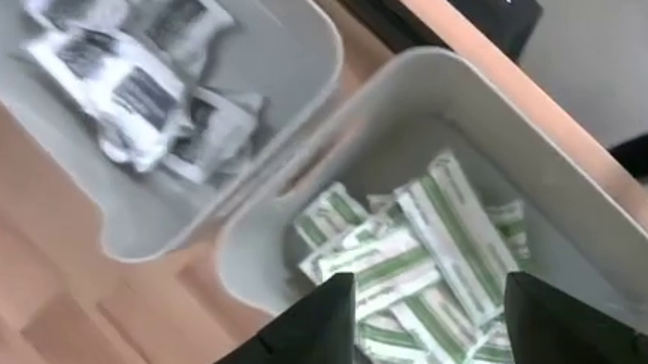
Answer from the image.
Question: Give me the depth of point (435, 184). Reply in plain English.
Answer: Roughly 8.8 inches from the viewpoint.

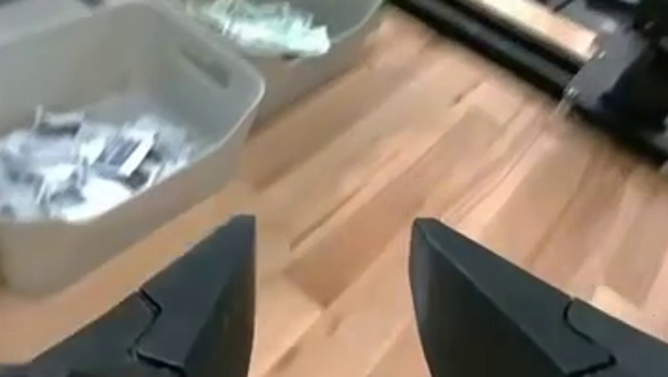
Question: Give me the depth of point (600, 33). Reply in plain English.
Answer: Roughly 29.9 inches from the viewpoint.

